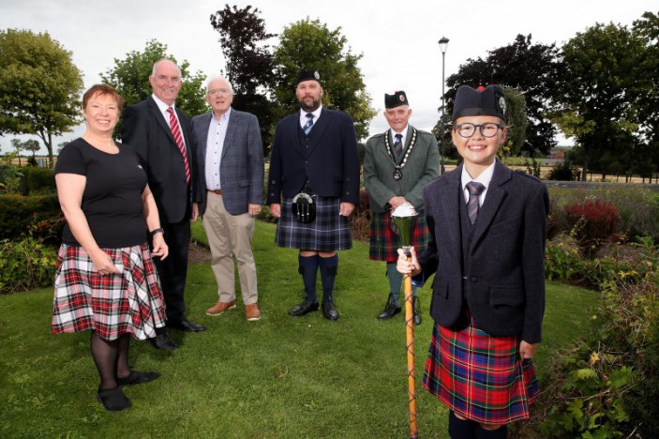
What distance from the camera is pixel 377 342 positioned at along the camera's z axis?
3990 millimetres

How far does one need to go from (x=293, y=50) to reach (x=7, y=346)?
28.7m

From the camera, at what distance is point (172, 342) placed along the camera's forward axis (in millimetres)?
3854

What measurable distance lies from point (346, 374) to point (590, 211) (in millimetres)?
5225

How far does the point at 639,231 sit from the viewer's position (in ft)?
24.7

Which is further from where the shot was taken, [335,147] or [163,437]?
[335,147]

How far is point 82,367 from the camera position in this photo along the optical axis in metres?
3.51

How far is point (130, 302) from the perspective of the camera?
2875 mm

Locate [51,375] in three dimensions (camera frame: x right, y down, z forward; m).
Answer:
(-2.23, 1.25, 3.36)

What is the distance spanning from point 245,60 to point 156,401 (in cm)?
2607

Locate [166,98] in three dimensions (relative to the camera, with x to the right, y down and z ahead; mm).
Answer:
(-1497, -1105, 3848)

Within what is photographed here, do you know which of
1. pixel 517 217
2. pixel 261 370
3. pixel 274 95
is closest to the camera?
pixel 517 217

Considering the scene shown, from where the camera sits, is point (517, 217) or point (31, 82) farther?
point (31, 82)

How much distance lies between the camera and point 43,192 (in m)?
11.4

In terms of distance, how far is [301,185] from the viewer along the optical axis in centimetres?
436

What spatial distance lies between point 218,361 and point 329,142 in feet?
7.65

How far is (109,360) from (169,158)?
1793 mm

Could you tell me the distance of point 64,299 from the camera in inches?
107

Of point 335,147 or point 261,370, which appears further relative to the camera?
point 335,147

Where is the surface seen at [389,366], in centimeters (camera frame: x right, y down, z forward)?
(51, 124, 356)

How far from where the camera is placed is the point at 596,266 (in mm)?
5727

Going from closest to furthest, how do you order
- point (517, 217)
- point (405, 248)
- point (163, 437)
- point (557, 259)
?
point (517, 217), point (405, 248), point (163, 437), point (557, 259)

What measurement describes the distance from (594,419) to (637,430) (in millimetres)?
204
